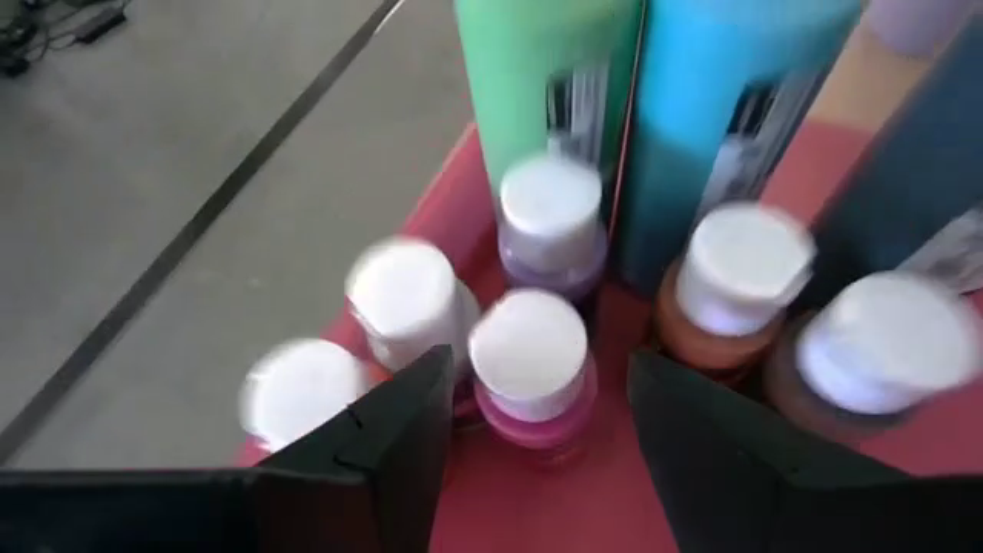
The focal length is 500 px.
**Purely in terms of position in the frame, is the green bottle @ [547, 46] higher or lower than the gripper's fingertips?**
The green bottle @ [547, 46] is higher in the frame.

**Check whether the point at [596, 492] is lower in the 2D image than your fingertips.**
Yes.

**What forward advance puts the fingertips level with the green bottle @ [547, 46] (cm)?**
Still 3.4 cm.

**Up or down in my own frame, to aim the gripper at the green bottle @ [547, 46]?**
It's up in the gripper's frame.

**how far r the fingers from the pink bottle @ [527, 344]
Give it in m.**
Approximately 0.006 m.

